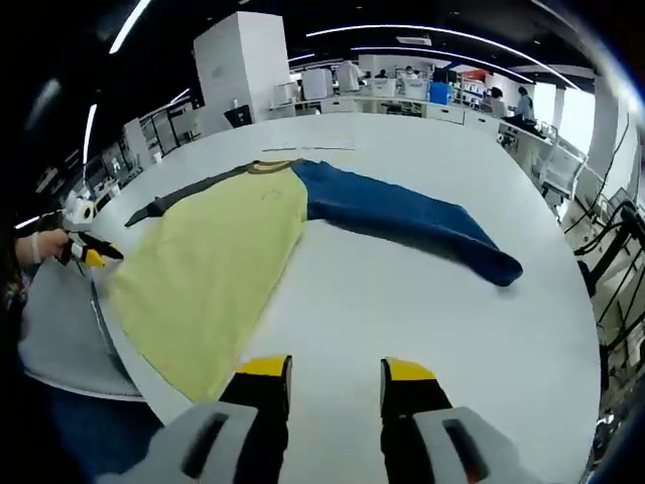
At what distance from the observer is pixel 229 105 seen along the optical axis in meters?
2.110

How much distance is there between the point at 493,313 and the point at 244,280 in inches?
9.52

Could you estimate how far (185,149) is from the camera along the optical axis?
103.9 cm

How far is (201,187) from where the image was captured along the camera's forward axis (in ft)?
1.366

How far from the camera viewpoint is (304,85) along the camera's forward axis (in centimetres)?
182.7

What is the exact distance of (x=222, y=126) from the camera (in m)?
1.567

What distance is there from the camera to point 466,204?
0.866 feet

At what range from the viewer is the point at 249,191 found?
344mm

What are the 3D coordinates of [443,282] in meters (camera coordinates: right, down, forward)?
(0.102, 0.023, 0.179)

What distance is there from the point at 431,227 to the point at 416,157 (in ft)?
0.872

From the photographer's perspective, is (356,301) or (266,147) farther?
(266,147)

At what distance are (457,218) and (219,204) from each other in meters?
0.374

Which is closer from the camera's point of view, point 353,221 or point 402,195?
point 353,221

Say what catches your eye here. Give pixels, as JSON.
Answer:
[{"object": "white pillar", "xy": [237, 61]}]

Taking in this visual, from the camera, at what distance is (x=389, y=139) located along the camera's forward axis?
0.500 meters

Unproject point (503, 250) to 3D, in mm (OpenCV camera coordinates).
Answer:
(201, -9, 195)

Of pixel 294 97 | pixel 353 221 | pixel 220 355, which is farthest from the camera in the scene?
pixel 294 97

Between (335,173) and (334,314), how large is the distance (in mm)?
259
